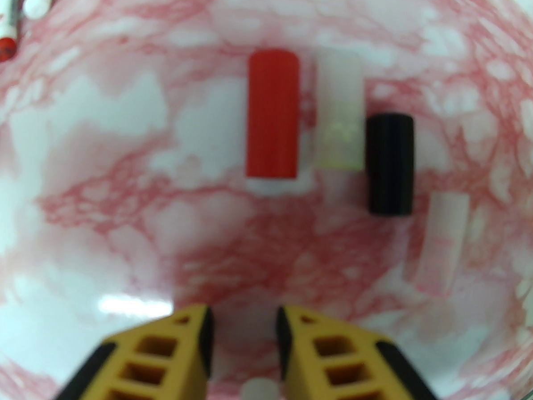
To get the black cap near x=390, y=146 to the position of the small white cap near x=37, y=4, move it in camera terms 144 millimetres left, 74 millimetres up and 15 millimetres forward.
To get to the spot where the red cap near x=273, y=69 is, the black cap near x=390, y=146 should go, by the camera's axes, 35 millimetres left, 22 millimetres up and 2 millimetres forward.
